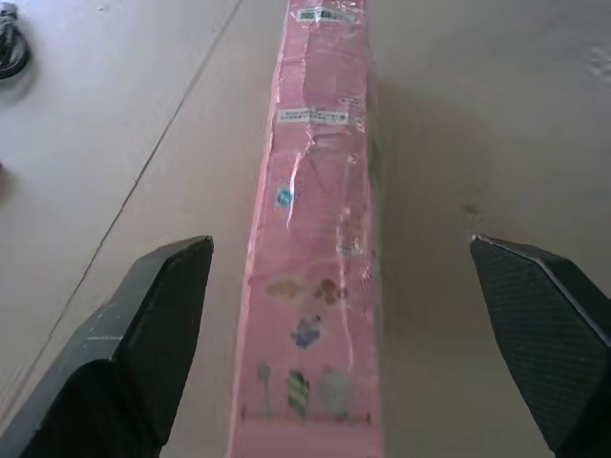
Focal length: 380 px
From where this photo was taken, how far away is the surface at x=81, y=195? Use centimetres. roughly 22.0 centimetres
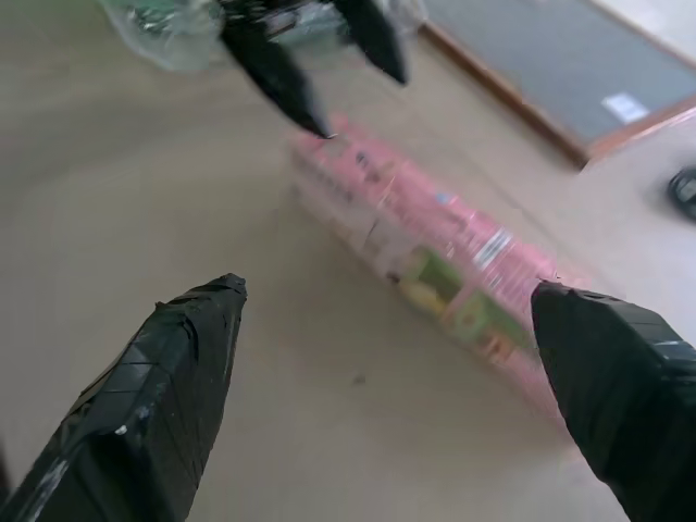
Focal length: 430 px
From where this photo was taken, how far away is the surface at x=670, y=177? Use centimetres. roughly 38.6 centimetres
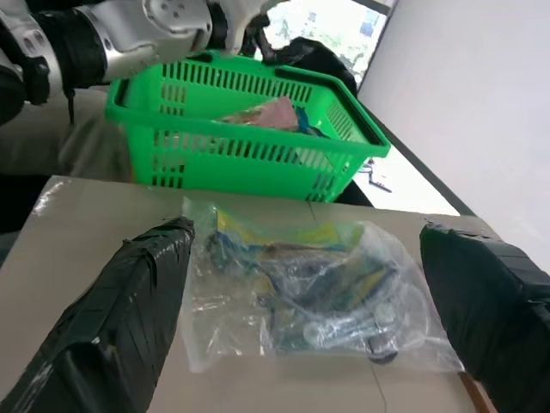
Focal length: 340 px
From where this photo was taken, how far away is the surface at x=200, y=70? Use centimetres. roughly 60.6 centimetres
